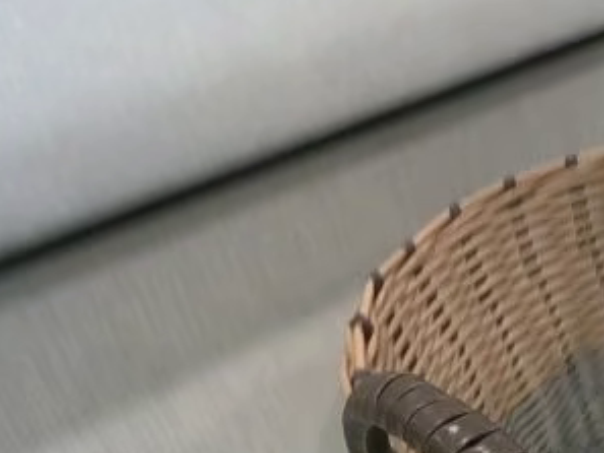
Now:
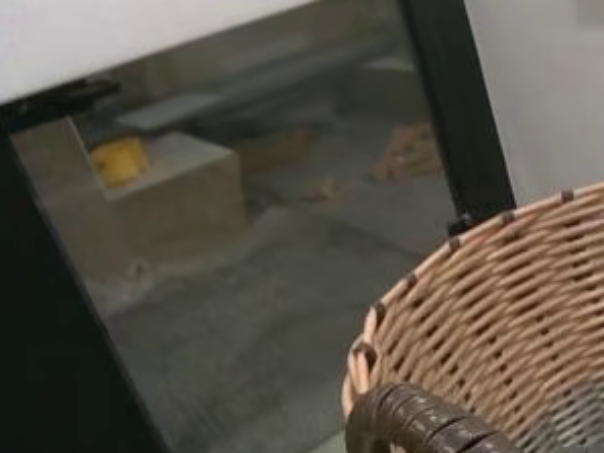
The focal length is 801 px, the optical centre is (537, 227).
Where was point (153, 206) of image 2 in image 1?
hidden
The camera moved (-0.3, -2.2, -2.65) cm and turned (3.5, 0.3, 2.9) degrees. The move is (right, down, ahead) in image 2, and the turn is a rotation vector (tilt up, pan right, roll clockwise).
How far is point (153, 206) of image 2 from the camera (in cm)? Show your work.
Match in image 1: hidden, so can't triangulate
Depth by eye ≈ 163.3 cm
